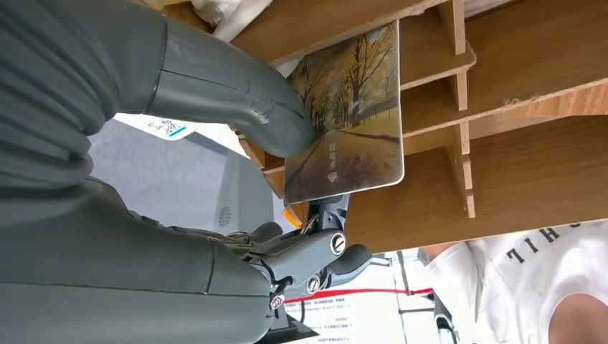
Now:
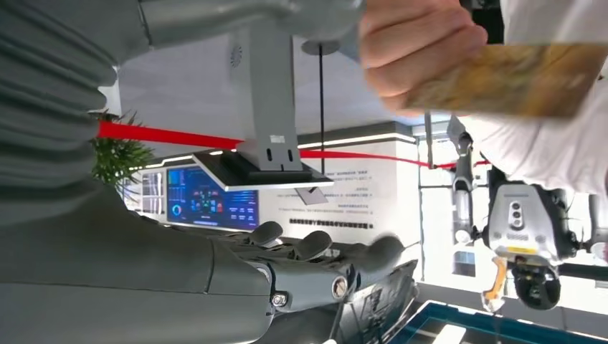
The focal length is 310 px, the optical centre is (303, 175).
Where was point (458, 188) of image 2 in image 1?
[440, 326]
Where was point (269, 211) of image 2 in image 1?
out of view
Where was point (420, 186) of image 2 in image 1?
[400, 311]
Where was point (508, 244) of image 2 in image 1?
out of view
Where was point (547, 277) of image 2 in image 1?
out of view
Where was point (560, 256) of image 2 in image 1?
out of view
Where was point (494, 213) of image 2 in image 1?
out of view
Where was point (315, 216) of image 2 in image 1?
out of view
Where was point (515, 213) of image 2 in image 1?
out of view
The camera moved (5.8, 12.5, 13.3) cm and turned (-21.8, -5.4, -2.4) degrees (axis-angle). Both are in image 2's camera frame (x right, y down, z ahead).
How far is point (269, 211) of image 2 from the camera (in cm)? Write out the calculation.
In image 1: out of view, so can't triangulate
Depth by eye ≈ 689.6 cm
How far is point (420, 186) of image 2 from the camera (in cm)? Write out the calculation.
In image 1: (400, 311)
Lens distortion: small
With the camera's turn undone = (400, 311) rotated by (21.8, 5.4, 2.4) degrees = (420, 192)
Shift in y = 192 - 186 = 6 px, too small to triangulate
Depth by eye ≈ 575.7 cm
